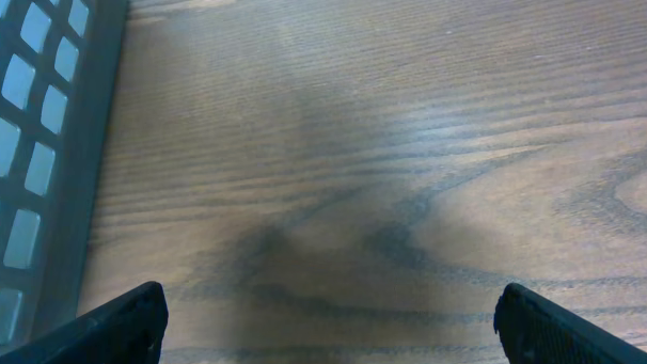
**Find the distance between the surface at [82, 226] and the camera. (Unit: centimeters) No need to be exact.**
21 cm

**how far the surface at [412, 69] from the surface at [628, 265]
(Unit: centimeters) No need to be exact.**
16 cm

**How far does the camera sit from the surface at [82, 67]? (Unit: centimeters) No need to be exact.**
22 cm

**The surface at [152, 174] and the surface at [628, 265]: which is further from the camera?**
the surface at [152, 174]

